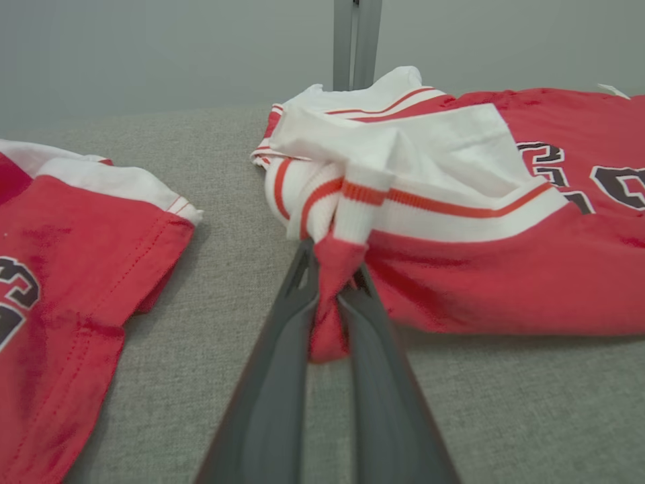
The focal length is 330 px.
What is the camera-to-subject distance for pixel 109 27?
487mm

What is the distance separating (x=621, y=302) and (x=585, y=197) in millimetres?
84

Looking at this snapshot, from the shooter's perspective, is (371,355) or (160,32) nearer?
(371,355)

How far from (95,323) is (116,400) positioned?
3.2 centimetres

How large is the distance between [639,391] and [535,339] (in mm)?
42

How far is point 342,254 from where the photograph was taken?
0.085 meters

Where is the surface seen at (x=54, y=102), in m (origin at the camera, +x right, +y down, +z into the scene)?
(-0.473, -0.246, 0.547)

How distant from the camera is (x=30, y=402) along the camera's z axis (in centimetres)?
10.7

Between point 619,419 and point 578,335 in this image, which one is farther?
point 578,335

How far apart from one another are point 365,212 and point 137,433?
0.116 meters

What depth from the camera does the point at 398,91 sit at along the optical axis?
0.297 meters

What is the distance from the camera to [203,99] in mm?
595

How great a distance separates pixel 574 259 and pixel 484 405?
7.3 cm

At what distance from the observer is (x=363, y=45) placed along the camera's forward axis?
1.888 ft

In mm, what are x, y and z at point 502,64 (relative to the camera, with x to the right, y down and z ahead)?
(359, -355, 638)

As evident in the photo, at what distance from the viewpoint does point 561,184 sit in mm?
208

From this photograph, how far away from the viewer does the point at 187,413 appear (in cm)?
12.4

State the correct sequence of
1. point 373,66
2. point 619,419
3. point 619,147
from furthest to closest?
1. point 373,66
2. point 619,147
3. point 619,419

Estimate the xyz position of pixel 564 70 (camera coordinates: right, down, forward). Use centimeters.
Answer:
(51.1, -36.2, 66.8)

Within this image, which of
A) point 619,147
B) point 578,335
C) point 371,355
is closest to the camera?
point 371,355

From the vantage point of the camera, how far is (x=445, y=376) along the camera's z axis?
134mm

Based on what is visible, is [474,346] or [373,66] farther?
[373,66]

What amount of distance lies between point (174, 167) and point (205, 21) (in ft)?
1.372
